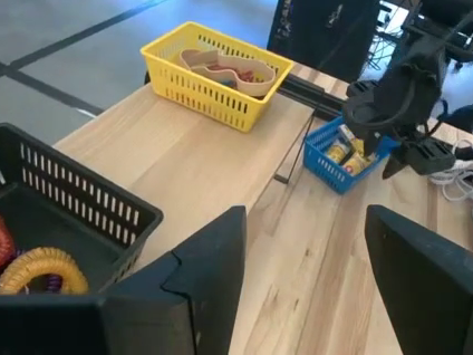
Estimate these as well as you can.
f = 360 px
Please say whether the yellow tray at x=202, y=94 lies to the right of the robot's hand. No
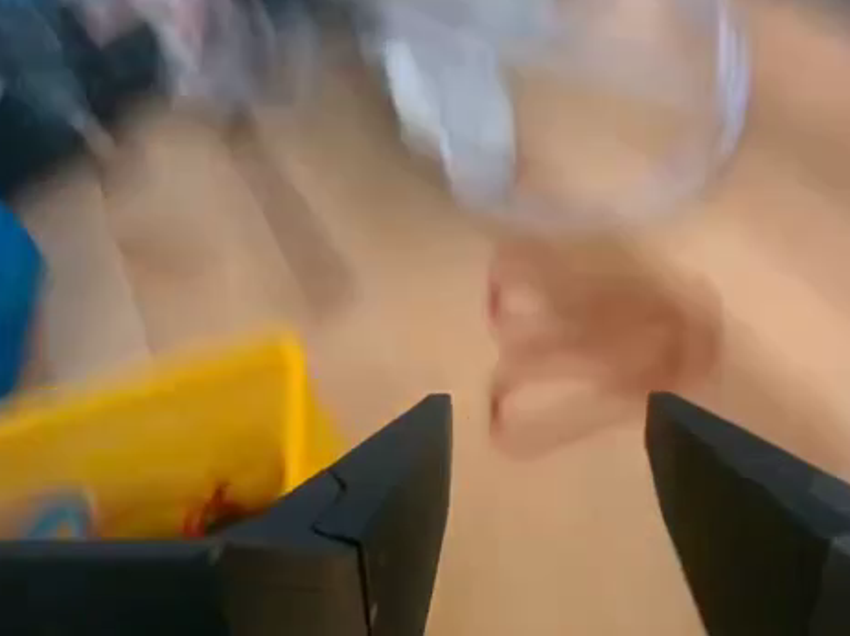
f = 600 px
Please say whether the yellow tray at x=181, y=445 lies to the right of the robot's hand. No
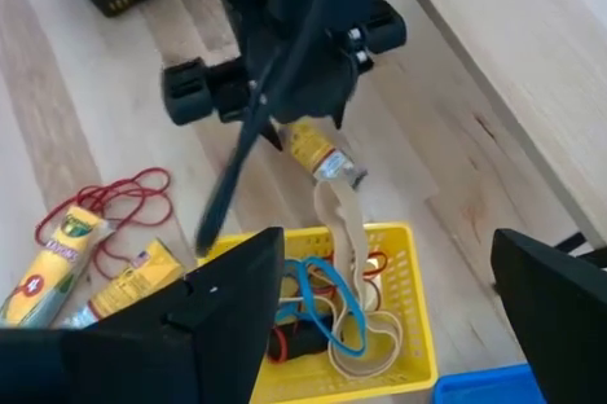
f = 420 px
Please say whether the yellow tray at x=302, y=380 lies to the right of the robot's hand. No
